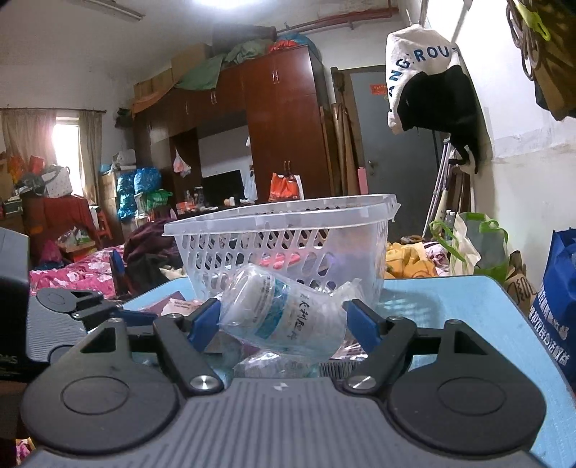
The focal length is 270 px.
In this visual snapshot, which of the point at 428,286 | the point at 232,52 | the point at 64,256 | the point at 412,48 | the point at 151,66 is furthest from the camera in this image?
the point at 151,66

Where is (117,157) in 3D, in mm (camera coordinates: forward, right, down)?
(3115, -2358, -1154)

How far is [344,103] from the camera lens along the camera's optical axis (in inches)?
105.08

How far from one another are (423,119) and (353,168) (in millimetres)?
1601

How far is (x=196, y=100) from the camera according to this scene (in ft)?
9.112

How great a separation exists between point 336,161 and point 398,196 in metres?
0.724

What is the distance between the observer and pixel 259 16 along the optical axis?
2.487m

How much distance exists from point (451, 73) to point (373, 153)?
5.139 feet

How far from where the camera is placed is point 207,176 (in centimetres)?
351.2

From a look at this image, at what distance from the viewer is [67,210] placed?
7.650 ft

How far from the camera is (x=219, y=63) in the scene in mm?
2533

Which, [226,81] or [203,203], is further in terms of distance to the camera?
[203,203]

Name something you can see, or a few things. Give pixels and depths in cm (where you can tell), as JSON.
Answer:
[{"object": "clear plastic cup", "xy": [281, 317]}, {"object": "blue bag", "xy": [558, 306]}, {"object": "basket", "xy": [281, 223], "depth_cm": 24.0}]

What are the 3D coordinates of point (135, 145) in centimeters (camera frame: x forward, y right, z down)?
(334.1, -220.6, -139.0)

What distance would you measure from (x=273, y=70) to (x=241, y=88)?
1.331 feet

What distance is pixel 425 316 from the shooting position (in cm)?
25.8

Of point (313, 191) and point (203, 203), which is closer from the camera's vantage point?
point (313, 191)

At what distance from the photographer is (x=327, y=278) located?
24.2cm
